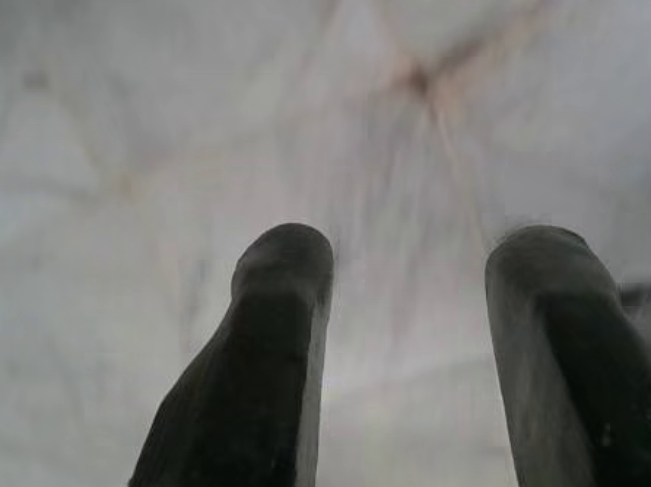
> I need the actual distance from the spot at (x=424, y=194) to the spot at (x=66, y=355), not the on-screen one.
19.3 inches.
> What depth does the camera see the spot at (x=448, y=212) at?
24.0 inches.
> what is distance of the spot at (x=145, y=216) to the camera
27.3 inches.
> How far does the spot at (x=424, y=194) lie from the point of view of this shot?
24.2 inches.
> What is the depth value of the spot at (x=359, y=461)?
25.5 inches.
